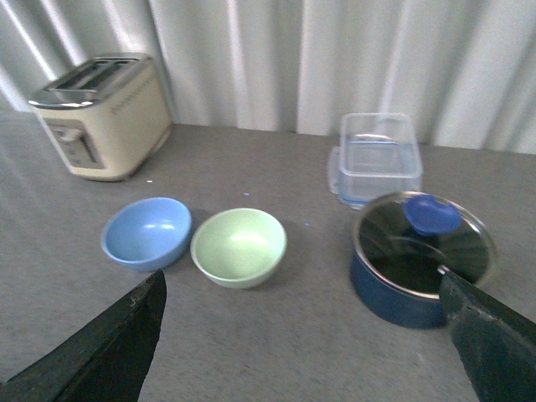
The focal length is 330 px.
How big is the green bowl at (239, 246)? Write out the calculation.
Physical size: about 13.1 cm
Edges: (191, 248), (285, 248)
Size in the image = 285 - 191 = 94 px
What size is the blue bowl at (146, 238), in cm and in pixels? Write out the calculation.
Physical size: about 13.0 cm
Edges: (102, 234), (189, 234)
Size in the image = 189 - 102 = 87 px
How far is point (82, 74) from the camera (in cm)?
65.1
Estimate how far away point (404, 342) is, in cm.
40.3
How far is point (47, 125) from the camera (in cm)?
57.3
